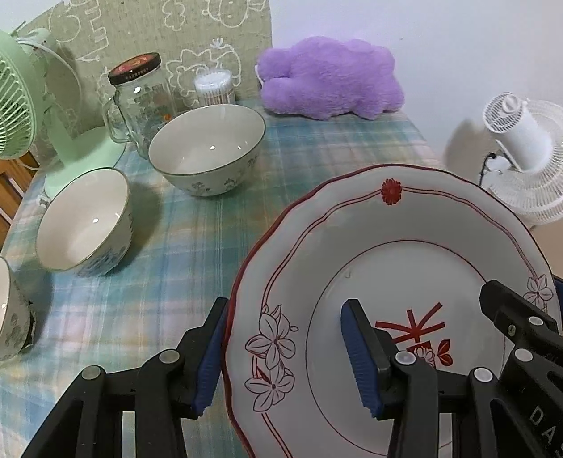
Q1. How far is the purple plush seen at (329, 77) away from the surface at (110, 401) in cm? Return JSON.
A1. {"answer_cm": 40.5}

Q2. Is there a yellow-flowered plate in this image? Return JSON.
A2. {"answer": false}

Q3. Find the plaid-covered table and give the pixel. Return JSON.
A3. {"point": [177, 260]}

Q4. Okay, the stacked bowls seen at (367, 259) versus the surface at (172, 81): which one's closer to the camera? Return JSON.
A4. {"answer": null}

